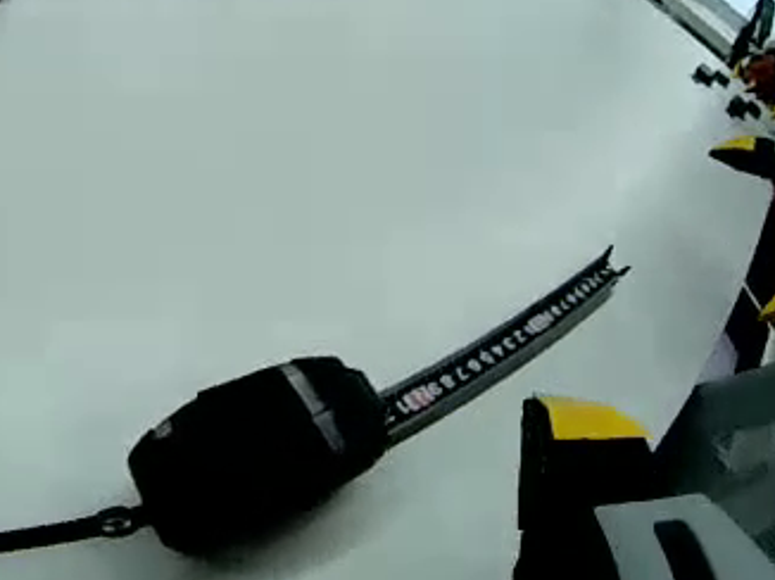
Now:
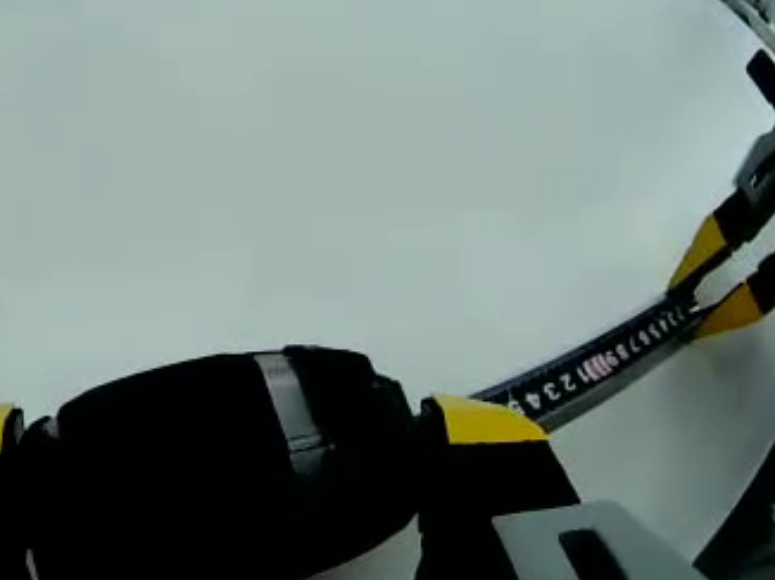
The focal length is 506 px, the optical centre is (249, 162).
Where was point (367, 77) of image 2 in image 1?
[304, 133]
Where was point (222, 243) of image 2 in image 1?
[214, 291]
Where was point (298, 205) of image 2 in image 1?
[266, 252]
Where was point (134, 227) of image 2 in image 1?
[143, 287]
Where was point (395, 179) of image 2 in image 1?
[338, 220]
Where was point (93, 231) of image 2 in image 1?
[112, 296]
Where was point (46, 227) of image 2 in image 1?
[73, 297]
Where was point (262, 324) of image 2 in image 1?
[256, 348]
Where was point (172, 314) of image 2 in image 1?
[188, 351]
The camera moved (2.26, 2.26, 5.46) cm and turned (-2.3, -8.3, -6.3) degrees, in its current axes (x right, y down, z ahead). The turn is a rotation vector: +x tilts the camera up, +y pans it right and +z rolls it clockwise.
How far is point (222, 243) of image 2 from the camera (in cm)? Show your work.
Match in image 1: (214, 291)
Lens distortion: small
Corrected for the turn = (214, 291) rotated by (2.3, 8.3, 6.3) degrees = (275, 269)
Shift in x = 275 - 222 = 53 px
Pixels from centre = 275 - 249 = 26 px
Depth = (focal length × move right - pixels from centre × move ahead) / shift = (506 × 2.26 - 26 × 5.46) / 53 = (1143.56 - 141.96) / 53 = 1001.6 / 53 = 18.9 cm
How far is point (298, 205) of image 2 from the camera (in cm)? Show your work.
Match in image 1: (266, 252)
Lens distortion: small
Corrected for the turn = (266, 252) rotated by (2.3, 8.3, 6.3) degrees = (331, 238)
Shift in x = 331 - 298 = 33 px
Pixels from centre = 331 - 249 = 82 px
Depth = (focal length × move right - pixels from centre × move ahead) / shift = (506 × 2.26 - 82 × 5.46) / 33 = (1143.56 - 447.72) / 33 = 695.84 / 33 = 21.1 cm
